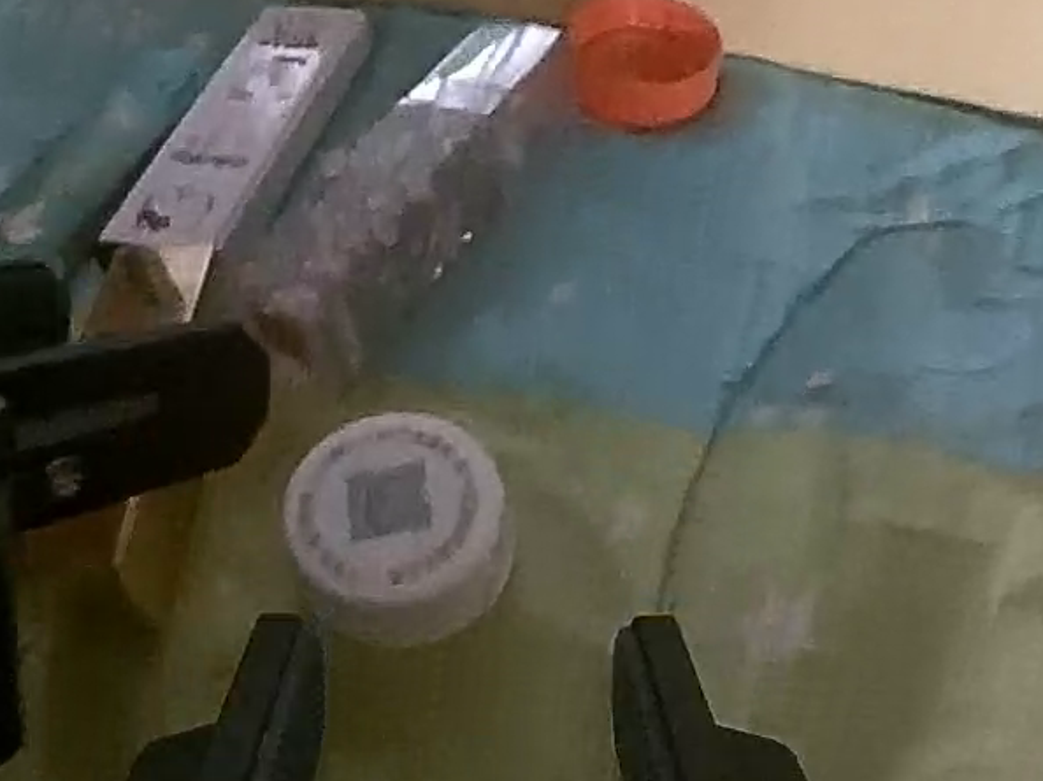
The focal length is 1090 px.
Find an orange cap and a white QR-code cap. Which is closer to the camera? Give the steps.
Orange cap: pixel (647, 53), depth ≈ 20.3 cm
White QR-code cap: pixel (392, 513), depth ≈ 13.7 cm
Depths: 13.7 < 20.3
Answer: white QR-code cap
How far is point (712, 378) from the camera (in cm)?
16.1
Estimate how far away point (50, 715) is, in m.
0.136
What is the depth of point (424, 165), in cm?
17.3
